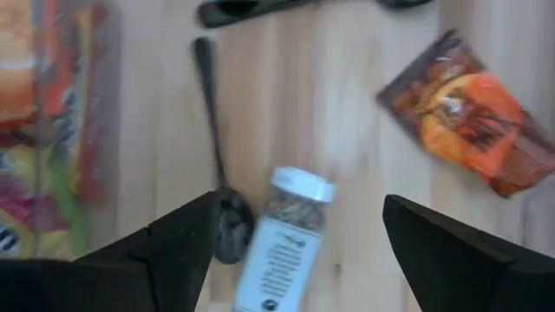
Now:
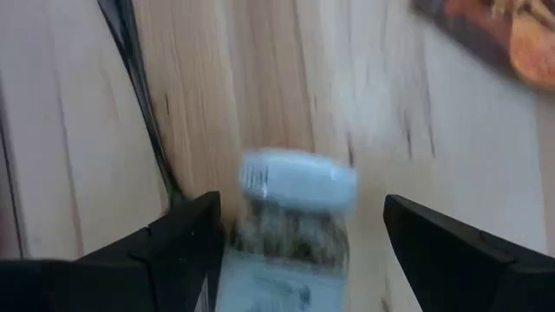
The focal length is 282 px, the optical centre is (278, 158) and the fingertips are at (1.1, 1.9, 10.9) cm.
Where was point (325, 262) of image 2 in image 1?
[312, 228]
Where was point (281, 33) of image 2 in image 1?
[302, 99]
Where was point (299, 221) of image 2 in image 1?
[302, 206]
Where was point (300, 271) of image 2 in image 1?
[299, 232]
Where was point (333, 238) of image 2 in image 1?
[318, 216]
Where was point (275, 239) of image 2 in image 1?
[288, 214]
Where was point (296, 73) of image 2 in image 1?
[307, 122]
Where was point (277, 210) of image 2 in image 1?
[292, 199]
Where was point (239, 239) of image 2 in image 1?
[269, 211]
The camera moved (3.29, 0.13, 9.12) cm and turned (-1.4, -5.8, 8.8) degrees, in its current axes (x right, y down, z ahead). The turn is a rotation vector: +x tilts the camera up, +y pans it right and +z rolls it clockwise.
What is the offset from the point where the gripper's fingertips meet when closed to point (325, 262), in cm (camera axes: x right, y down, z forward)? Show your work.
Same point in image 1: (312, 228)
Lens distortion: small
Without the rotation = (312, 228) rotated by (1.4, 5.8, -8.8) degrees = (351, 214)
Shift in y = 214 - 262 = -48 px
Pixels from centre = 214 - 158 = 56 px
Depth = (focal length * move down - pixels from centre * move ahead) / shift = (282 * 0.13 - 56 * 9.12) / (-48) = (36.66 - 510.72) / (-48) = -474.06 / (-48) = 9.9 cm
Right of the camera = (x - centre x) * depth / focal length = (325 - 278) * 9.9 / 282 = 1.7 cm
Down from the camera = (y - centre y) * depth / focal length = (262 - 158) * 9.9 / 282 = 3.7 cm
Offset = (right, down, depth) - fingertips = (1.7, 3.7, 9.9) - (1.1, 1.9, 10.9) = (0.6, 1.8, -1.0) cm
Between the fingers? maybe
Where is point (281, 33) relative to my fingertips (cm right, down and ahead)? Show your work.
Same point in image 1: (302, 99)
Lens distortion: small
Without the rotation = (302, 99) rotated by (1.4, 5.8, -8.8) degrees = (321, 86)
Shift in y = 86 - 33 = 53 px
Pixels from centre = 86 - 158 = -72 px
Depth = (focal length * move down - pixels from centre * move ahead) / shift = (282 * 0.13 - (-72) * 9.12) / 53 = (36.66 - (-656.64)) / 53 = 693.3 / 53 = 13.1 cm
Right of the camera = (x - centre x) * depth / focal length = (281 - 278) * 13.1 / 282 = 0.1 cm
Down from the camera = (y - centre y) * depth / focal length = (33 - 158) * 13.1 / 282 = -5.8 cm
Offset = (right, down, depth) - fingertips = (0.1, -5.8, 13.1) - (1.1, 1.9, 10.9) = (-1.0, -7.7, 2.2) cm
Between the fingers? no
